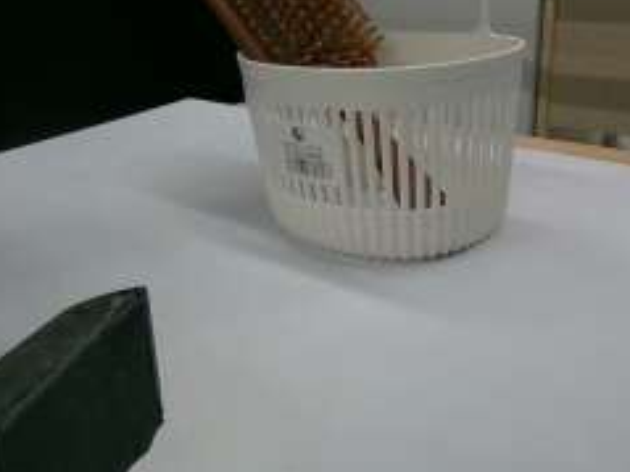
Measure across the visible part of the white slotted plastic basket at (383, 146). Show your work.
Real size ≈ 14.9 cm
Edges: (267, 188), (521, 78)
Size in the image = √((521 − 267)² + (188 − 78)²) = 277 px
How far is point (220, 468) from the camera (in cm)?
19.2
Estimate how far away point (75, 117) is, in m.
0.91
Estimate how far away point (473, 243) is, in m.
0.32
